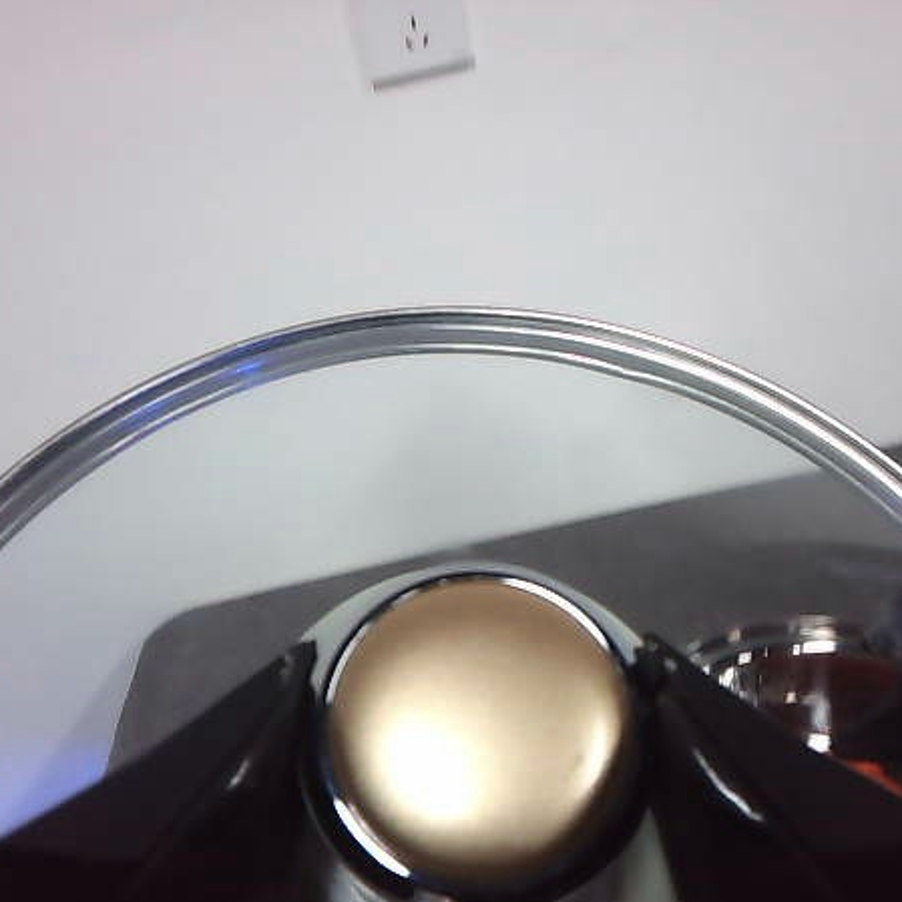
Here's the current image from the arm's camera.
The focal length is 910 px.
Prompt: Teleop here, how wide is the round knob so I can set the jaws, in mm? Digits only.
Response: 37

